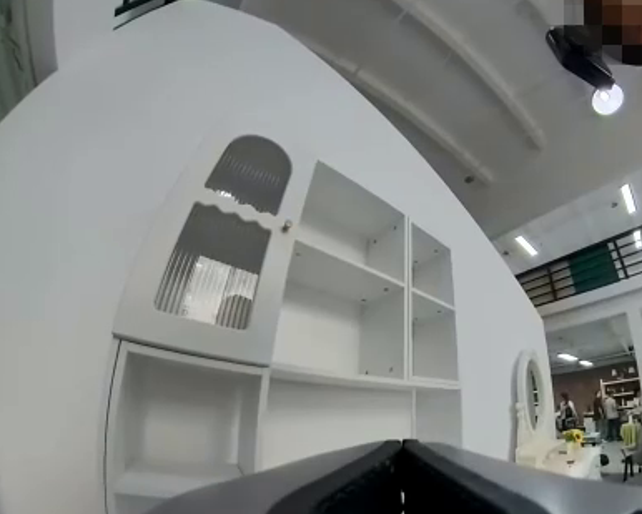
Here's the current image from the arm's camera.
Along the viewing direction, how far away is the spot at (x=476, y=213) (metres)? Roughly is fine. 5.0
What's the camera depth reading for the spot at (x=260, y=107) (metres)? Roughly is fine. 1.2
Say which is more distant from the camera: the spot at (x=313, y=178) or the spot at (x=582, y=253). spot at (x=582, y=253)
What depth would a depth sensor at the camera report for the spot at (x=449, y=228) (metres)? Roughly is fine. 1.6
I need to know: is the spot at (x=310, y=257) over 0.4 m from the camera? Yep.
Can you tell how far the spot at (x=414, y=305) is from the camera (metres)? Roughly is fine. 0.9
